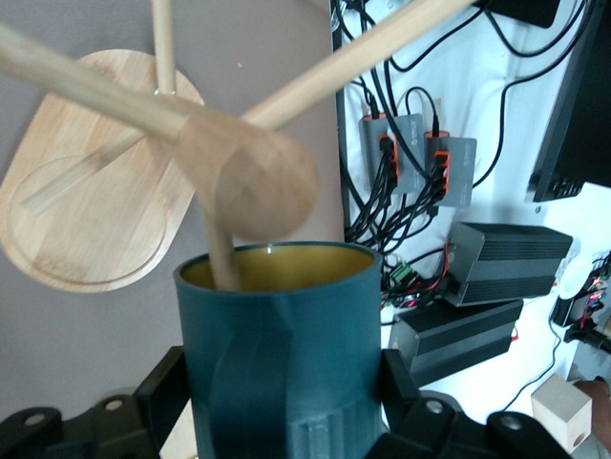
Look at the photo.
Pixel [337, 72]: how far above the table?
Its height is 25.9 cm.
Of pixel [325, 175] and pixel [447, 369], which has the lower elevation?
Pixel [325, 175] is lower.
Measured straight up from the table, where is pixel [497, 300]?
It's 5.6 cm up.
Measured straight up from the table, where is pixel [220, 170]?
It's 28.5 cm up.
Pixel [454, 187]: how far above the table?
It's 4.6 cm up.
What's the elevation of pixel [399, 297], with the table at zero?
It's 3.6 cm up.
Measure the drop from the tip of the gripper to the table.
The tips are 24.5 cm up.
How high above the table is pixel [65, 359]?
It's 0.0 cm up.
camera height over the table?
The camera is at 36.0 cm.
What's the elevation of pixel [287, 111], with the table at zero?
It's 25.3 cm up.
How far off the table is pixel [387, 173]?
Its height is 5.3 cm.
